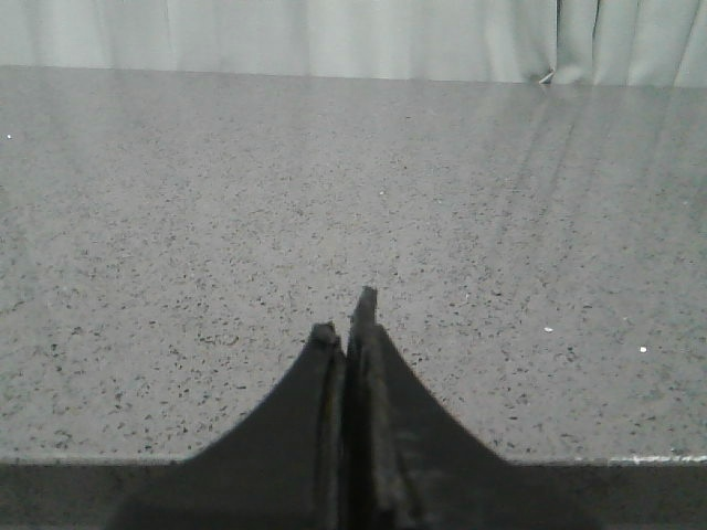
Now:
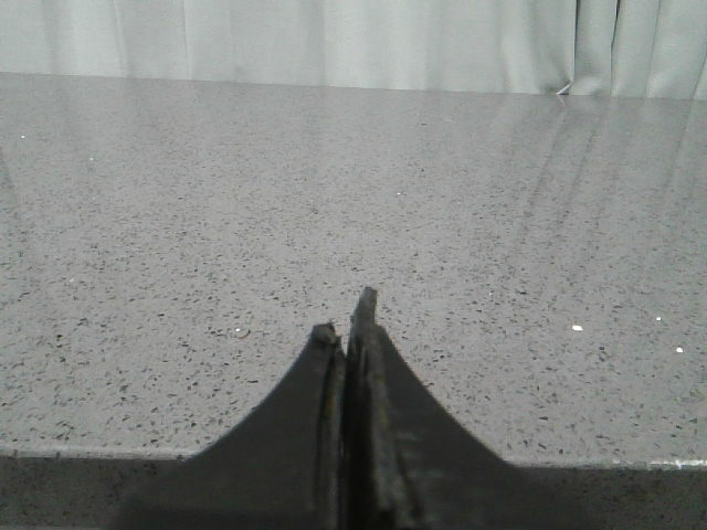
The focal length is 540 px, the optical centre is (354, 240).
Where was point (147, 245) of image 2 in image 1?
[137, 251]
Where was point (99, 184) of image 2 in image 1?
[87, 187]
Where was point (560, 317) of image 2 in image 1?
[532, 318]
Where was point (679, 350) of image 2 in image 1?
[643, 349]
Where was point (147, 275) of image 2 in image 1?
[138, 282]
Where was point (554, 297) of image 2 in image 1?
[527, 298]
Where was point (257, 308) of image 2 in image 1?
[245, 314]
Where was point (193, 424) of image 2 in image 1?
[185, 430]
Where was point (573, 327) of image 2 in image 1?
[545, 328]
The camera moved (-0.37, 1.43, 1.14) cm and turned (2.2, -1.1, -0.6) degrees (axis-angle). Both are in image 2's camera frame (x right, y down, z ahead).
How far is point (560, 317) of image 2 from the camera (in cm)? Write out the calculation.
In image 1: (532, 318)
Lens distortion: small
Corrected for the turn = (532, 318) rotated by (-2.2, 1.1, 0.6) degrees = (544, 342)
Shift in y = 342 - 317 = 25 px
Pixels from centre = 342 - 240 = 102 px
Depth = (focal length * move down - pixels from centre * move ahead) / shift = (540 * 1.43 - 102 * 1.14) / 25 = (772.2 - 116.28) / 25 = 655.92 / 25 = 26.2 cm
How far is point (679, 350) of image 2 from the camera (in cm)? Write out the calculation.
In image 1: (643, 349)
Lens distortion: small
Corrected for the turn = (643, 349) rotated by (-2.2, 1.1, 0.6) degrees = (658, 375)
Shift in y = 375 - 350 = 25 px
Pixels from centre = 375 - 240 = 135 px
Depth = (focal length * move down - pixels from centre * move ahead) / shift = (540 * 1.43 - 135 * 1.14) / 25 = (772.2 - 153.9) / 25 = 618.3 / 25 = 24.7 cm
